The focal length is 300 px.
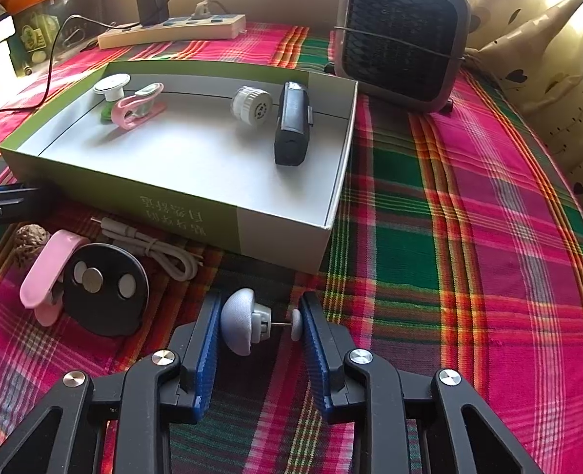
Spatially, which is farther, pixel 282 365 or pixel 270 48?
pixel 270 48

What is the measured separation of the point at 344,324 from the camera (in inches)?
5.07

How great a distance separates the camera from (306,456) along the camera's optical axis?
3.70 inches

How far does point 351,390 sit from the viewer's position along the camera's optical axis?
0.07m

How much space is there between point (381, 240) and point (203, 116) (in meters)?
0.16

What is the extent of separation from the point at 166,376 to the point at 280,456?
2.36 inches

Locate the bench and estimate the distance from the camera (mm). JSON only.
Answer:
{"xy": [479, 249], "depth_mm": 160}

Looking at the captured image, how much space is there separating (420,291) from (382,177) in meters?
0.08

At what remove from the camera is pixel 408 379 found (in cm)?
7.6

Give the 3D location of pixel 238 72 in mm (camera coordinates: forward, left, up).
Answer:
(213, 40, 132)

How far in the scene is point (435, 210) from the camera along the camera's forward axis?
0.576ft

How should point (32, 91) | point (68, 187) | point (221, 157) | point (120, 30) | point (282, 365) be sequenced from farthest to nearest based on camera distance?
1. point (120, 30)
2. point (32, 91)
3. point (221, 157)
4. point (68, 187)
5. point (282, 365)

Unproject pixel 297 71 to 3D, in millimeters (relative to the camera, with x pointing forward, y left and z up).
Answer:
(202, -7, 124)

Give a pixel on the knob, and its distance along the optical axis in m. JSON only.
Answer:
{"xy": [245, 320], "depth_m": 0.101}

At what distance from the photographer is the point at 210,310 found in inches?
4.03

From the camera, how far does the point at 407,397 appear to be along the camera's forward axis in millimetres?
69

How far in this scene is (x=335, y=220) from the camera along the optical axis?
0.539 feet

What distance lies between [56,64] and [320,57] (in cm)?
47.4

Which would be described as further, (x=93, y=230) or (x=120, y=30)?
(x=120, y=30)
